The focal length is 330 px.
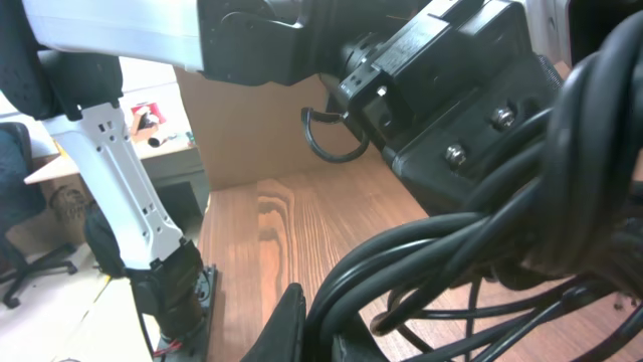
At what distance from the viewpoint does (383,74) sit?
0.402 ft

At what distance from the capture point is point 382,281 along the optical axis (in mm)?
78

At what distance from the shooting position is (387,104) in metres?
0.128

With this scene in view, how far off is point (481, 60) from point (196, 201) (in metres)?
2.522

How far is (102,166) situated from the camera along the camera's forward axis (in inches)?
13.73

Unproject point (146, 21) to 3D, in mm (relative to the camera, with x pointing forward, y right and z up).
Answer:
(240, -128, 118)

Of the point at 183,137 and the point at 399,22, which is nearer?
the point at 399,22

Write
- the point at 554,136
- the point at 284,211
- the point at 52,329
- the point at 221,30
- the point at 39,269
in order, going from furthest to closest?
1. the point at 39,269
2. the point at 52,329
3. the point at 284,211
4. the point at 221,30
5. the point at 554,136

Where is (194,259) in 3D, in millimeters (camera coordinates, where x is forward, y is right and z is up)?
(453, -172, -111)

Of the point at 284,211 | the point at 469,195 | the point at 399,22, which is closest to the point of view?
the point at 469,195

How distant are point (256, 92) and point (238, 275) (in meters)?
0.509

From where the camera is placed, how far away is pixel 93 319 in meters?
1.752

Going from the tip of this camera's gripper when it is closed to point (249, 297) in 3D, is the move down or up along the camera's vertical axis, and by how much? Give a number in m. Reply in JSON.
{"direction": "down", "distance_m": 0.166}

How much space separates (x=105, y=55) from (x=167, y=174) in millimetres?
2127

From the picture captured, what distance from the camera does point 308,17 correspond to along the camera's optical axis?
19.9 cm

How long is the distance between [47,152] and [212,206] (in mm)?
2097

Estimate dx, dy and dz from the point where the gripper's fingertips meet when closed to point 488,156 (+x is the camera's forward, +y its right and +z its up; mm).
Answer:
(21, 61, 43)

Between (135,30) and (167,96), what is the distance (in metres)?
2.392

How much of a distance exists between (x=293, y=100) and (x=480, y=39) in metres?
0.841

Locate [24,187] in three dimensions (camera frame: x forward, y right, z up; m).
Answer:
(2.031, -1.848, -0.046)

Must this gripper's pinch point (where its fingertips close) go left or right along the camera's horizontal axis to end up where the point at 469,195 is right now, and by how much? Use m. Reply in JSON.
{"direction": "right", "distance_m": 0.053}

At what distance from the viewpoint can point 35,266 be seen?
223.8 cm

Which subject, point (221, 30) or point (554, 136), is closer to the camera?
point (554, 136)

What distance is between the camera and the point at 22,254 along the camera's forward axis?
2278 mm

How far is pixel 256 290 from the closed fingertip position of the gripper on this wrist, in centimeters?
51.3

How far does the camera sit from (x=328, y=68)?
21.5 cm
